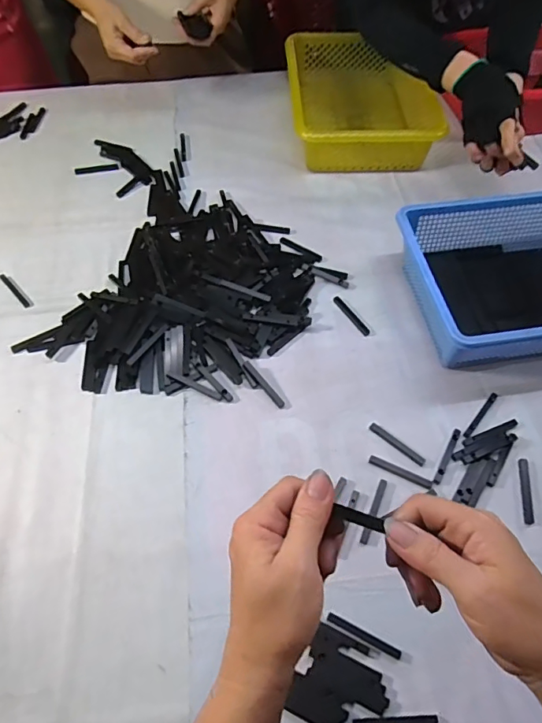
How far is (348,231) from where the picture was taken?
805 mm

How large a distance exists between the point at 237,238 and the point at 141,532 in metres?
0.46

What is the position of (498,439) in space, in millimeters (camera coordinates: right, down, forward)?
(278, 96, 590)

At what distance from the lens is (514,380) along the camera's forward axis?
25.43 inches

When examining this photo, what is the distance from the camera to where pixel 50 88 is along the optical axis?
104.9 centimetres

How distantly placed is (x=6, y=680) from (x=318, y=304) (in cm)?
56.6

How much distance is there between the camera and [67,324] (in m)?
0.69

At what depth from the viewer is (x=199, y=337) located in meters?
0.67

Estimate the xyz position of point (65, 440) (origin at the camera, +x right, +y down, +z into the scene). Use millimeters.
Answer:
(-256, 99, 602)

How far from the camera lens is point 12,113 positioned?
1.00m

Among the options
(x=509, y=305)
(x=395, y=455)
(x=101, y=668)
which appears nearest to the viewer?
(x=101, y=668)

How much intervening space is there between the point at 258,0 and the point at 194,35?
2.929ft

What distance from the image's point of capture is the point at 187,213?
32.12 inches

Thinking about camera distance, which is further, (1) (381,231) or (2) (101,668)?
(1) (381,231)

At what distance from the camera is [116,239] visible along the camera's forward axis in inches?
30.97

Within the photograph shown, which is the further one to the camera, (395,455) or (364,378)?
(364,378)

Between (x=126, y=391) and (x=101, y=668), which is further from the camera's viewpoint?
(x=126, y=391)

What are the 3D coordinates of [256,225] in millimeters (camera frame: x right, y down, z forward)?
(-24, -226, 802)

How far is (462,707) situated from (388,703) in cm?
7.0

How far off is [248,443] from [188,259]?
1.012 feet

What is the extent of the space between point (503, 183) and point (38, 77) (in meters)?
1.02

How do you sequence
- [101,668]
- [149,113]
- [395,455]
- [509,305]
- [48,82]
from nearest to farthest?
1. [101,668]
2. [395,455]
3. [509,305]
4. [149,113]
5. [48,82]

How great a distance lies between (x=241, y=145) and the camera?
0.94m
